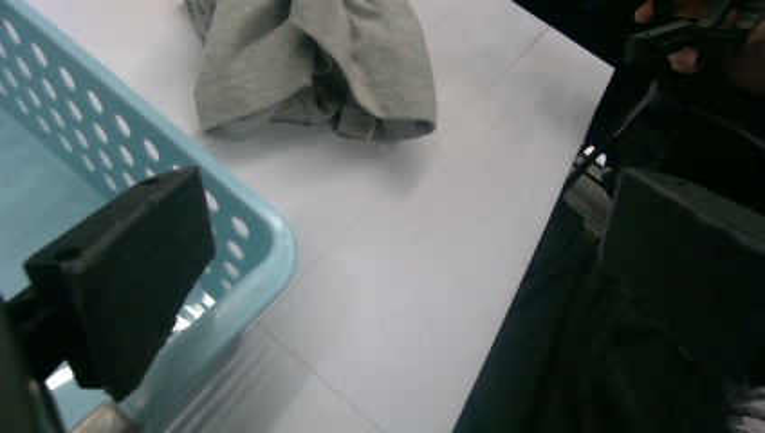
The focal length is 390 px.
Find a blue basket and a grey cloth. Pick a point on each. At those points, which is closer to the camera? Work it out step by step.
Blue basket: at (85, 139), depth ≈ 16.8 cm
Grey cloth: at (309, 60), depth ≈ 23.5 cm
Comparison: 16.8 < 23.5
Answer: blue basket
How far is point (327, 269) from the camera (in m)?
0.22
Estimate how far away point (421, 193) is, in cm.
27.5
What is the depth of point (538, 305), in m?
0.33
